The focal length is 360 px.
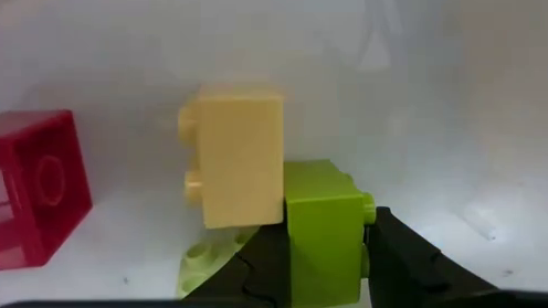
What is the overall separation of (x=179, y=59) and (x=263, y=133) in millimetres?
41

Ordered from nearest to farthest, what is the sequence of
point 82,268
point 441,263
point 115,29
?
1. point 441,263
2. point 115,29
3. point 82,268

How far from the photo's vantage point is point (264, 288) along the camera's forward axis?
6.2 centimetres

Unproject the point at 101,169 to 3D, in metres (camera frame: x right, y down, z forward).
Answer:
(-0.054, 0.005, 0.113)

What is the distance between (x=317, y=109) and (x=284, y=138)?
0.047 feet

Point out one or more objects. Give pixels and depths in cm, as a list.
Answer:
- red block (4, 190): 8.3 cm
- yellow block (233, 158): 8.4 cm
- green block (322, 230): 8.8 cm

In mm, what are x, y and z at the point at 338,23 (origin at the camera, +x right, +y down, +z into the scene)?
(20, -40, 109)

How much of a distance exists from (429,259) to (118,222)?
9.6 centimetres

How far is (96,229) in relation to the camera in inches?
4.68

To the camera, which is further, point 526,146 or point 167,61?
point 526,146

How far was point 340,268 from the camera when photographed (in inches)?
3.55

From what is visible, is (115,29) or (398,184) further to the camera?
(398,184)

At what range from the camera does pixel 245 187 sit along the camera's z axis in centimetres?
8.6

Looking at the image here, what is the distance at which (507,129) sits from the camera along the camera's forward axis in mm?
129

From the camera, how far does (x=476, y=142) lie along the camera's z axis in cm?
12.8

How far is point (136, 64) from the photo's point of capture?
4.14 inches

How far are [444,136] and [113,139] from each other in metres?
0.11

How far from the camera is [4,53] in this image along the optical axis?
0.327 feet
